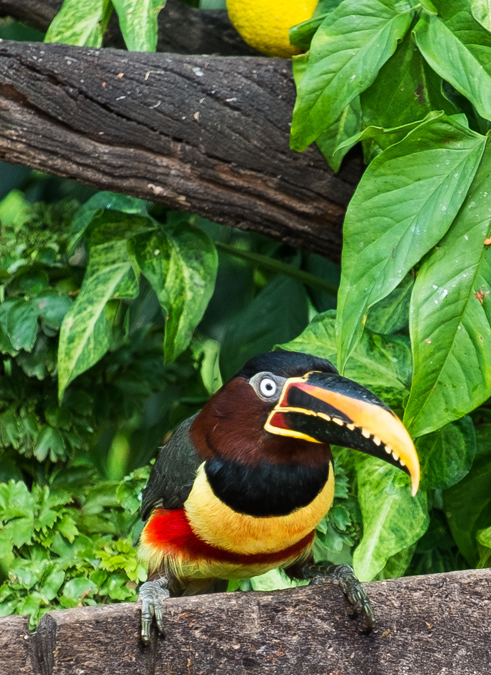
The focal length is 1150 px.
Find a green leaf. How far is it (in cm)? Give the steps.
Pixel: (400, 217)
Opposite edges: (339, 366), (455, 121)
Size in the image = sqrt((455 - 339)^2 + (366 - 121)^2) = 271 px
Actual size: about 14.5 cm
Depth = focal length * actual size / size in the image = 1150 * 14.5 / 271 = 61.5 cm
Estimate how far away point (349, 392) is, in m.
0.523
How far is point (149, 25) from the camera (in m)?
0.708
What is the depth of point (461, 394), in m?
0.594
